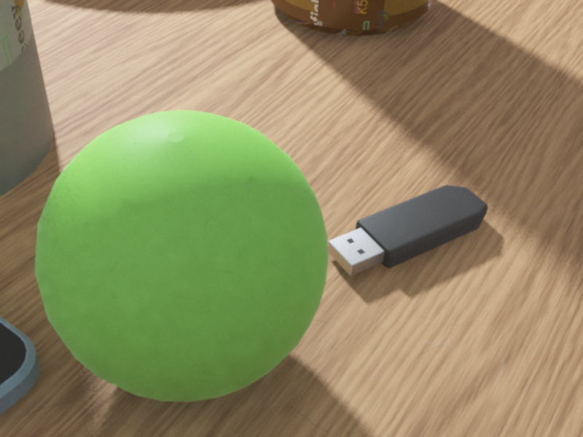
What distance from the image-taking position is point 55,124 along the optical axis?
0.270 metres

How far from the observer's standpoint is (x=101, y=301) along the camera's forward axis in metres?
0.144

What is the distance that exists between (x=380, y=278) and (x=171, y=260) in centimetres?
9.1

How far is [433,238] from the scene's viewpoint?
223 mm

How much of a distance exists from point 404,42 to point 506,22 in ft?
0.179

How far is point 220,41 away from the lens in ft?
1.053

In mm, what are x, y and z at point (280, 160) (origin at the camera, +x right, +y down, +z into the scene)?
(-2, -13, 162)

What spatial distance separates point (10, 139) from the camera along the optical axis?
23.4cm

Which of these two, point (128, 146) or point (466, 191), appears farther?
point (466, 191)

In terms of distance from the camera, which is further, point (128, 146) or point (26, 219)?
point (26, 219)

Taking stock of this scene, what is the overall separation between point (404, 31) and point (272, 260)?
0.702 feet

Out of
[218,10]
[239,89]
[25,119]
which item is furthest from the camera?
[218,10]

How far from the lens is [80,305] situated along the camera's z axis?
147mm

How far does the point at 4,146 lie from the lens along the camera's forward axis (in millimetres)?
233

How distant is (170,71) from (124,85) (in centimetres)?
2.0

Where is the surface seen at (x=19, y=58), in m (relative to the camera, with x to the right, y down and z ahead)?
(-0.083, -0.049, 0.228)

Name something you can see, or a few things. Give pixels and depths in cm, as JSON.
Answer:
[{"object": "plug", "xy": [409, 229], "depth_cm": 22.3}]

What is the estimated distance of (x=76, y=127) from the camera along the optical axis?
270 millimetres
